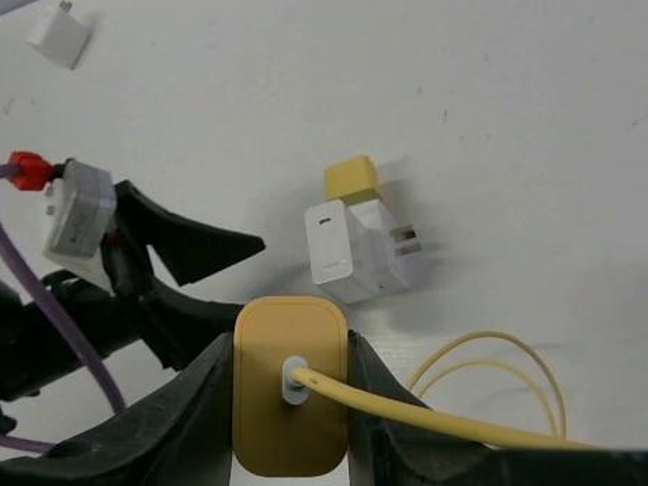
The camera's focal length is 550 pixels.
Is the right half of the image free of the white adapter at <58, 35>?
yes

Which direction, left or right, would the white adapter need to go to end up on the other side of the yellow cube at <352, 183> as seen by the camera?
right

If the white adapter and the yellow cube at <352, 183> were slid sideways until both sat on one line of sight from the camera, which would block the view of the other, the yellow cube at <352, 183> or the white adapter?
the yellow cube

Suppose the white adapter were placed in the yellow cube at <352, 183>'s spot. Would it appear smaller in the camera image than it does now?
no

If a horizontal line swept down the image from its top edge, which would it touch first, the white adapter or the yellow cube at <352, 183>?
the white adapter

